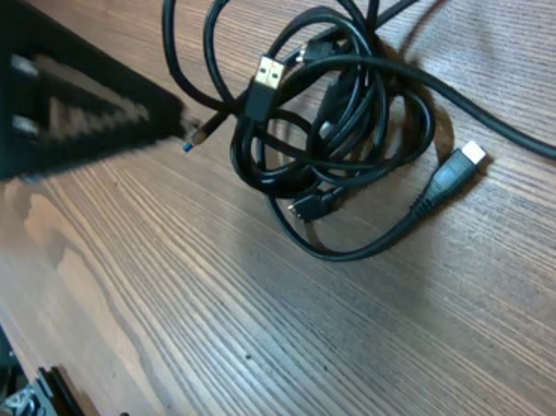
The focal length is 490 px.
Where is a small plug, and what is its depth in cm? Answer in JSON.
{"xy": [456, 171], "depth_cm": 23.8}
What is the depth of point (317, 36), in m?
0.291
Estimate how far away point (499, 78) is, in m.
0.237
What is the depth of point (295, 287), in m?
0.313
